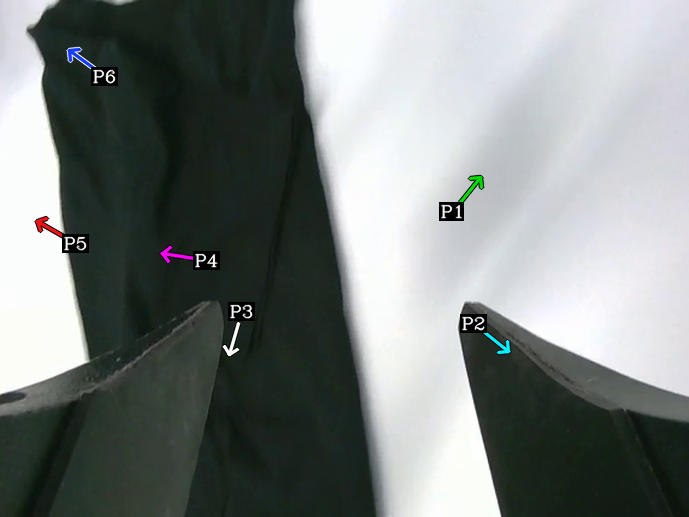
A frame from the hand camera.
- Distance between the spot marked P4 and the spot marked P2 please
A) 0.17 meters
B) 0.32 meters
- B)
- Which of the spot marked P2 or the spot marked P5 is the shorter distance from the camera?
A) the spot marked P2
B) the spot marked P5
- A)
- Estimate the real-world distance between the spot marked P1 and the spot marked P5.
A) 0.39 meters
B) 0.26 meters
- A)
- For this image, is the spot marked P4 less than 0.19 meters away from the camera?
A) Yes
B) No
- B)
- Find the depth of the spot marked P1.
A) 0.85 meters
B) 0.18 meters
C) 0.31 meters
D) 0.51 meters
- C)
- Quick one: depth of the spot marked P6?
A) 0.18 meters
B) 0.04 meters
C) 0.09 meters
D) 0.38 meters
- D)
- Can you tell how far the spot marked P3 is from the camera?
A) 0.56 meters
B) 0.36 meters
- B)
